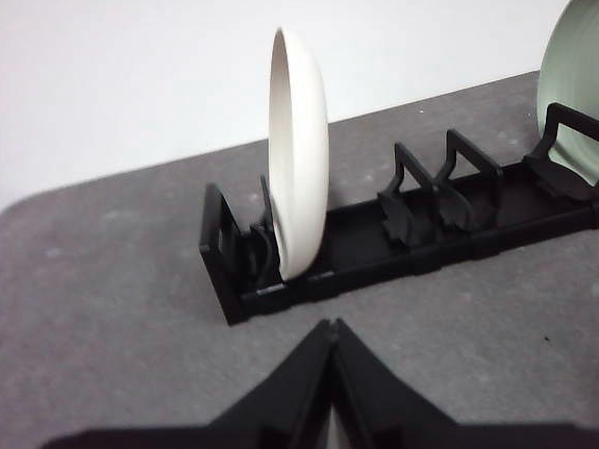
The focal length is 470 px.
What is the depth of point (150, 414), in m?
0.329
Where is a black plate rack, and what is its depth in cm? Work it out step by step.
Pixel: (495, 209)
Opposite edges: (411, 154), (441, 266)
Size in pixels = √((441 - 411)² + (266 - 154)²) = 116 px
Real size ≈ 10.2 cm
Depth = focal length × real size / size in pixels = 470 × 10.2 / 116 = 41.3 cm
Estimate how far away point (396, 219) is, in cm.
44.0
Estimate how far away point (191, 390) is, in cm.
34.0
